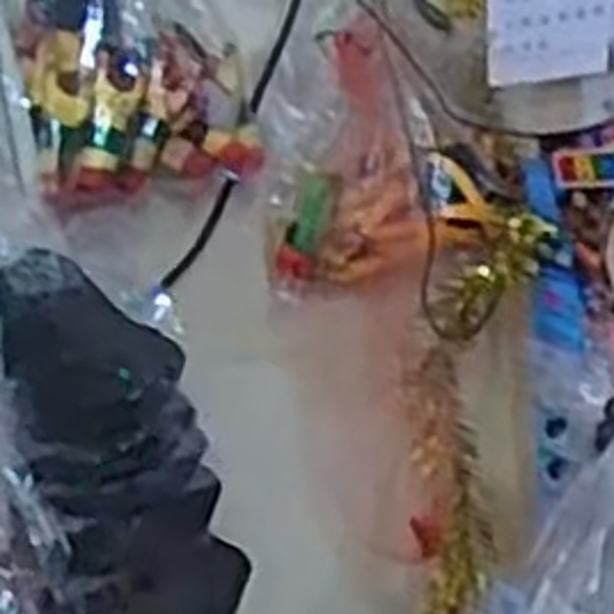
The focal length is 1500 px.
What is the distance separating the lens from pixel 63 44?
101.4 centimetres

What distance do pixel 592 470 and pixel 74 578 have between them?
0.334 meters

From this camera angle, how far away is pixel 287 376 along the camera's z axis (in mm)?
1144

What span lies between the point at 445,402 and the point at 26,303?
0.350m

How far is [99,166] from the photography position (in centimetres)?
99.2

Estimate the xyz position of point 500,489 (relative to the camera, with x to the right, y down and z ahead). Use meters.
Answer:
(0.152, 0.143, 1.233)

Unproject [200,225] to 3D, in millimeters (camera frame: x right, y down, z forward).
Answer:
(-76, -58, 1078)

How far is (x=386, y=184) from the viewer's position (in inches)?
44.58

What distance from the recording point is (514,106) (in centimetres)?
119.4

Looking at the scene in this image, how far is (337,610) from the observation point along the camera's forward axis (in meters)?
1.146

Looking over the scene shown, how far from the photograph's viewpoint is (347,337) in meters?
1.137

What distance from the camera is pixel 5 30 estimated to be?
996mm

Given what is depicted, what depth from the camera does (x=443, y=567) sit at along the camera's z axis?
1.151 metres

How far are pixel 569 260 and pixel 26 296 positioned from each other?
0.389 metres

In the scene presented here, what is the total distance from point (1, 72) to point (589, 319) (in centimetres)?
44.6

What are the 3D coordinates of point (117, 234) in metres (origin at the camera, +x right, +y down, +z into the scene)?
(-0.129, -0.049, 1.023)
